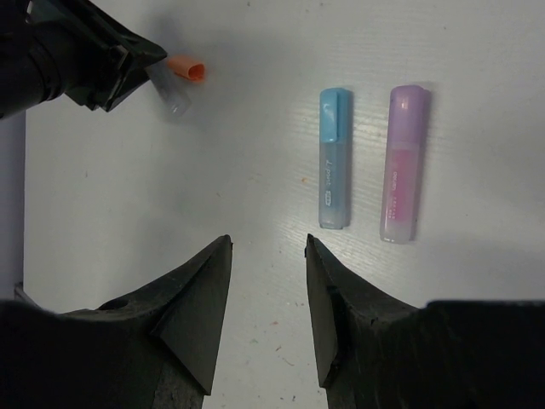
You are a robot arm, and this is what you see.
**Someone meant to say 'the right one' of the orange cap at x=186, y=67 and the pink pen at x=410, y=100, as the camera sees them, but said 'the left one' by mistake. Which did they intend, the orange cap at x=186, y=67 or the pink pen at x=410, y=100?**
the pink pen

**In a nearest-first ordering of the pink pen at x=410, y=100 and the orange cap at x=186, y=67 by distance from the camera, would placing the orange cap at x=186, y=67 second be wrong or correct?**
correct

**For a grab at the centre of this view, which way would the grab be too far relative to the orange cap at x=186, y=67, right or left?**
right

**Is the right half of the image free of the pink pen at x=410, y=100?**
no

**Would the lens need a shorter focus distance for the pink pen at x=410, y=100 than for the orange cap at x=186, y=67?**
yes

